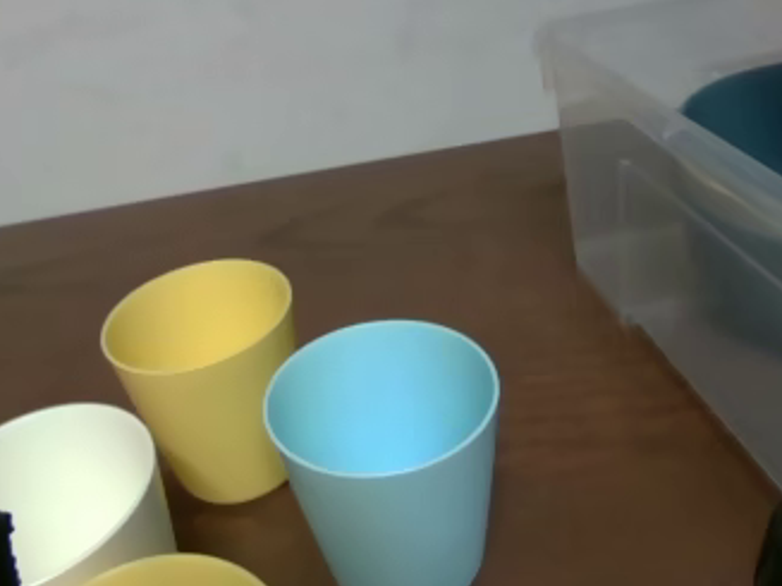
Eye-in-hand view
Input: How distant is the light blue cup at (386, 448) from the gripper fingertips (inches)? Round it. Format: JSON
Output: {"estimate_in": 8}
